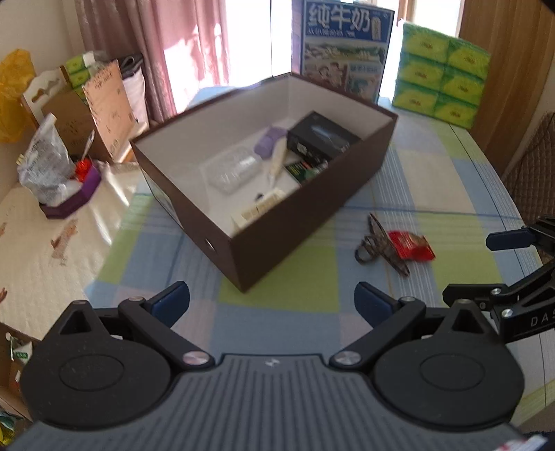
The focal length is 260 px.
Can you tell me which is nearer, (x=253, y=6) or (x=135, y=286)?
(x=135, y=286)

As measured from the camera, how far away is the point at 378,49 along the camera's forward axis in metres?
0.48

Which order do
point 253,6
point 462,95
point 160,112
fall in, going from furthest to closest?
1. point 160,112
2. point 253,6
3. point 462,95

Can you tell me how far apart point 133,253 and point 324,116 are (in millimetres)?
423

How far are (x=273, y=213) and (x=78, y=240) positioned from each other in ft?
2.63

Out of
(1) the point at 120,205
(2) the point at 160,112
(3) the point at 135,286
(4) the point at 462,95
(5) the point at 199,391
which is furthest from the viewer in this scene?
(2) the point at 160,112

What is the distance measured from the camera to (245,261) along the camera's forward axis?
258mm

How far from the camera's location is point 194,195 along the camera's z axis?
0.41m

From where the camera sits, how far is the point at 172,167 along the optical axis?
402 mm

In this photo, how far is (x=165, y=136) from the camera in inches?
14.37

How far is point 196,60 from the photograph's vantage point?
1.33 m

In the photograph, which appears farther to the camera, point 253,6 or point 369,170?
point 253,6

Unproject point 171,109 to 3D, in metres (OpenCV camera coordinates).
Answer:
(-0.688, -0.756, 1.525)

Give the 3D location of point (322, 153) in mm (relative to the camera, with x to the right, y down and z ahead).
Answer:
(78, -109, 400)

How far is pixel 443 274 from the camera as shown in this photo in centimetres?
31.6

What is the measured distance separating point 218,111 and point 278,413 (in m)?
0.45

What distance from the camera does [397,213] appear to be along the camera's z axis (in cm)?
39.0

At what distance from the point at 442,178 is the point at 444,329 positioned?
491 mm

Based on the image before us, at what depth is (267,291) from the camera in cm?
31.2

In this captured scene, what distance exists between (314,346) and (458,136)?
660 mm

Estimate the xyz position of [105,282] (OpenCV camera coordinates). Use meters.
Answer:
(-0.243, 0.087, 0.311)

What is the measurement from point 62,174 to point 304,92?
0.99 meters

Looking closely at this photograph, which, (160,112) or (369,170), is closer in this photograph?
(369,170)
